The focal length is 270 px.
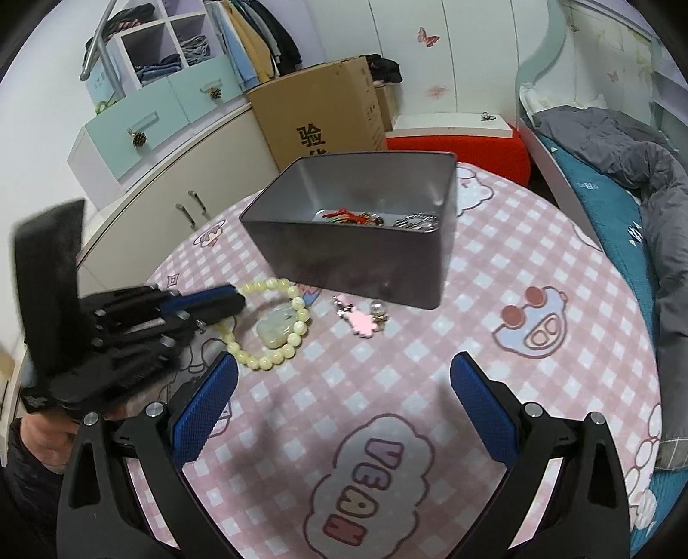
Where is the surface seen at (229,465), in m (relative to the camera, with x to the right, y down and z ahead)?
(-0.074, 0.120, 0.130)

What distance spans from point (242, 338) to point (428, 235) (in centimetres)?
15.7

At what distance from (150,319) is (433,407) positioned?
197 mm

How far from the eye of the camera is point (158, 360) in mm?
108

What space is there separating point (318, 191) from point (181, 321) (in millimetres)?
175

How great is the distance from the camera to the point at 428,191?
0.663ft

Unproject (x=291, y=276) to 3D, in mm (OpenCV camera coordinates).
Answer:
(-42, -3, 215)

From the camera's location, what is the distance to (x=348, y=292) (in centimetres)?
19.6

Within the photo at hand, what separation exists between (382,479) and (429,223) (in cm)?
19.4

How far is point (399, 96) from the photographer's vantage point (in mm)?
1275

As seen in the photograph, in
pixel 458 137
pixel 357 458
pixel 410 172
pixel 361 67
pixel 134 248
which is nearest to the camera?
pixel 357 458

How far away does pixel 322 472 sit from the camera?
12.0cm

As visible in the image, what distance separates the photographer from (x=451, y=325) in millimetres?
158

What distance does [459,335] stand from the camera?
0.15 m

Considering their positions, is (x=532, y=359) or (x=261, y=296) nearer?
(x=532, y=359)

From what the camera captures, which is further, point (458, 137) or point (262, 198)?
point (458, 137)

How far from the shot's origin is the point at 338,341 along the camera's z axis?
0.17m
